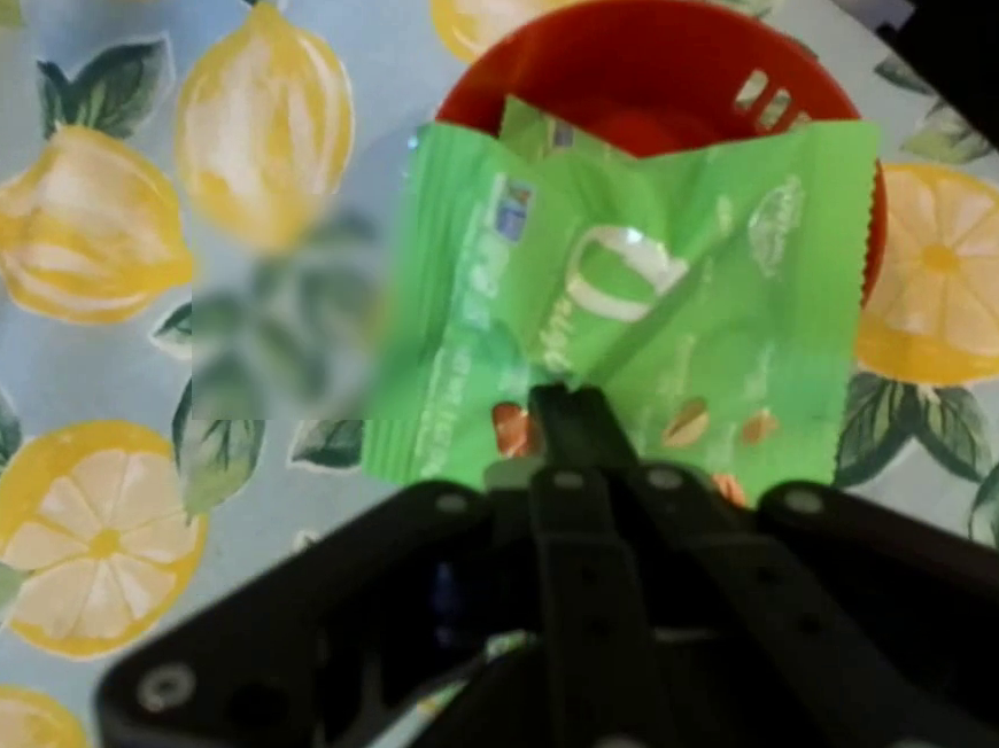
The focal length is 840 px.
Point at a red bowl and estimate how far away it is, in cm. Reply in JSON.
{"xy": [659, 54], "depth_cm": 25.2}
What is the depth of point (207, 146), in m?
0.312
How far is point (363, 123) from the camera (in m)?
0.309
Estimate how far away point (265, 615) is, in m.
0.097
